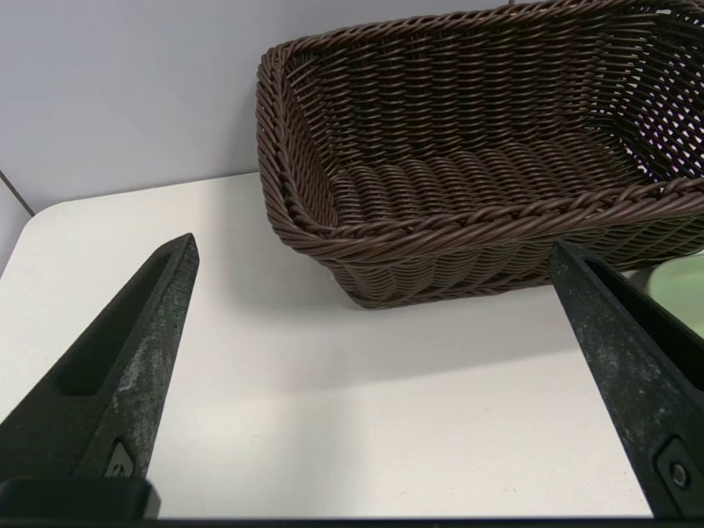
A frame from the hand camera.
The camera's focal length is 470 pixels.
* **point (92,87) distance to camera:** 13.2 inches
* **point (547,436) depth estimate:** 9.6 inches
* **point (639,26) camera range:** 13.2 inches
* **viewer distance to point (534,464):** 9.3 inches
* **deeper object, point (21,232) vs point (457,255):** point (21,232)
* **point (650,477) distance from lens:** 3.3 inches
